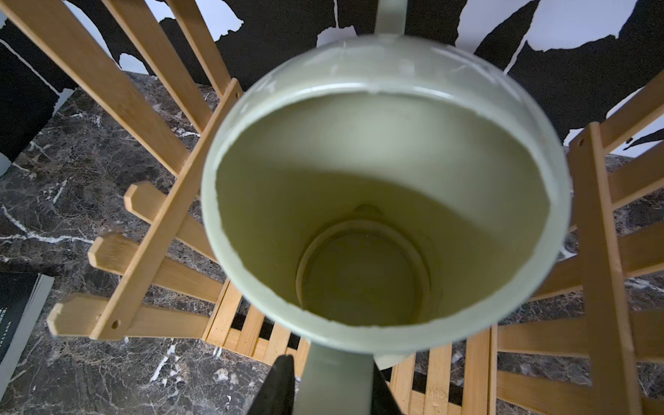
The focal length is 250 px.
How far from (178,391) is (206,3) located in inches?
17.61

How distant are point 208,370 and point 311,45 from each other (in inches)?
15.63

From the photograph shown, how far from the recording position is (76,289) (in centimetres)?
30.9

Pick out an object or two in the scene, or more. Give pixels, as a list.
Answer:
- green can (384, 222)

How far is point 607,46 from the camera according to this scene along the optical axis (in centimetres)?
26.8

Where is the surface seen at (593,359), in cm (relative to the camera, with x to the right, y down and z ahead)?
(14.0, 7.6, 13.9)

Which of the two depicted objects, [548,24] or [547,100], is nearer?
[548,24]

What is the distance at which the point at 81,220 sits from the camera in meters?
0.353

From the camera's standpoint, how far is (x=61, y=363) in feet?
0.893

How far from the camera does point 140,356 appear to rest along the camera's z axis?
10.65 inches

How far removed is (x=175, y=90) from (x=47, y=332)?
0.347 metres

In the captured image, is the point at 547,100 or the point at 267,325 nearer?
the point at 267,325

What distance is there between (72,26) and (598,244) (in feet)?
0.959

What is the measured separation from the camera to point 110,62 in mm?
131

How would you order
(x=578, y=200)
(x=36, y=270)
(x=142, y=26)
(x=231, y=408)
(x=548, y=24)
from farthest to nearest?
(x=36, y=270) → (x=548, y=24) → (x=231, y=408) → (x=578, y=200) → (x=142, y=26)

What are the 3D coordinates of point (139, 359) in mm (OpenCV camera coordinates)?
(-220, 162, 269)

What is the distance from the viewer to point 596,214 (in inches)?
6.33

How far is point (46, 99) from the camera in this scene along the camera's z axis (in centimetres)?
46.5
